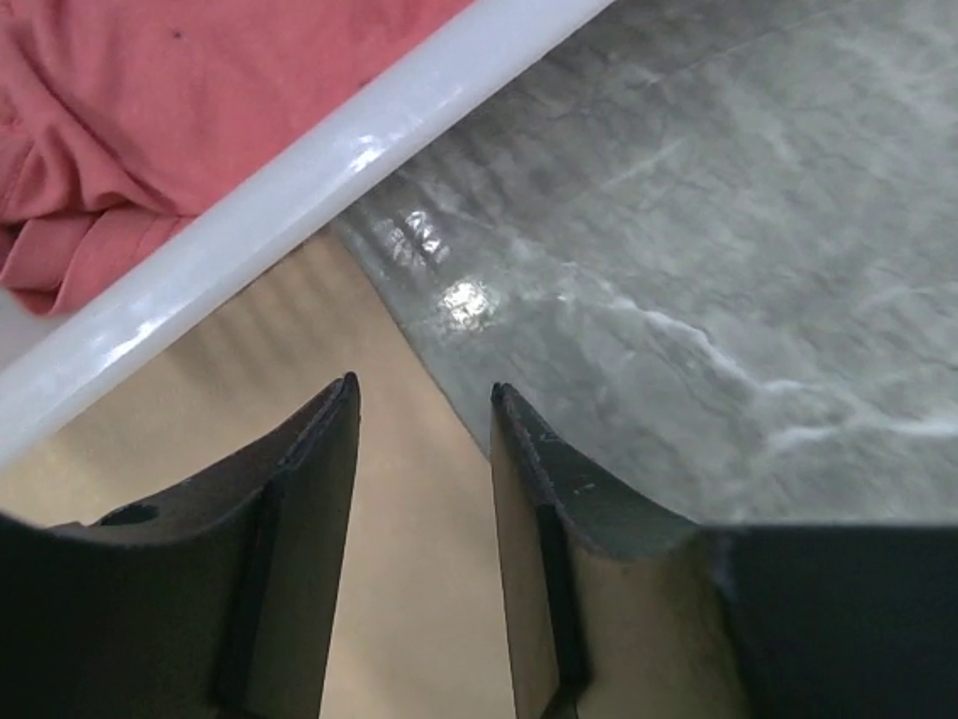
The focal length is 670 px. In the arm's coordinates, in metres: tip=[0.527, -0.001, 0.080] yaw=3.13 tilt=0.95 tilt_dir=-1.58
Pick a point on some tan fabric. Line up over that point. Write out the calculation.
Tan fabric: pixel (421, 626)
Spot straight below the gripper: (433, 387)
Gap right in the image ≈ -0.003 m
Gap up in the image ≈ -0.074 m
Image right, in the arm's axes = (cos(yaw), sin(yaw)) = (cos(3.13), sin(3.13)) = (-1.000, 0.012)
Image up, in the arm's axes = (-sin(yaw), cos(yaw)) = (-0.012, -1.000)
Move = gap right × image right + gap up × image up = -0.003 × (-1.000, 0.012) + (-0.074) × (-0.012, -1.000) = (0.004, 0.074) m
Goal = tip + move = (0.527, -0.001) + (0.004, 0.074) = (0.531, 0.073) m
Length of the move = √(0.004² + 0.074²) = 0.074 m
Lined up before the move (within 0.02 m)? 0.074 ≥ 0.02, so no
